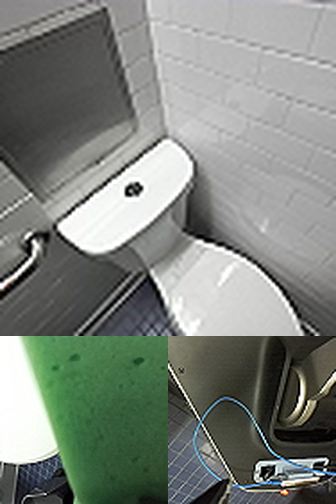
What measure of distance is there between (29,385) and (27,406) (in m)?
0.029

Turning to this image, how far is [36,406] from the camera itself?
0.673 feet

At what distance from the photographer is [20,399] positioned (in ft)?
0.731

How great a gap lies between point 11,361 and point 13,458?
14.6cm

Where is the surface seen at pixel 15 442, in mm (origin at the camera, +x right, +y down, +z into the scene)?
(-104, 34, 247)

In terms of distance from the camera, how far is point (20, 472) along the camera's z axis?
43.36 inches

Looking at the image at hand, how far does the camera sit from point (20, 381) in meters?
0.217

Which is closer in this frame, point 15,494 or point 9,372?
point 9,372

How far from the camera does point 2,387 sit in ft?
0.806

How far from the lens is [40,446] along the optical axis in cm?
21.2

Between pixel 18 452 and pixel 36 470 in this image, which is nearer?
pixel 18 452

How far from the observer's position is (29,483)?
1056mm

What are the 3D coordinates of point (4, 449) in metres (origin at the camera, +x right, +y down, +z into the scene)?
(-0.130, 0.049, 0.266)

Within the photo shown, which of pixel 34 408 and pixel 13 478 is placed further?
pixel 13 478

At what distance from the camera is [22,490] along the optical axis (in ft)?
3.645

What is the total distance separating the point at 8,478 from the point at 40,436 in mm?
1044

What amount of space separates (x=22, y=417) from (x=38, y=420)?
0.035 m

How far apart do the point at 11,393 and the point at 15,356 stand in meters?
0.052

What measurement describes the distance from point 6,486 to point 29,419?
1.085 meters

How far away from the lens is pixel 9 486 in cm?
111.5

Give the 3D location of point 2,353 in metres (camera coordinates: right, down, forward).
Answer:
(-0.115, -0.095, 0.231)
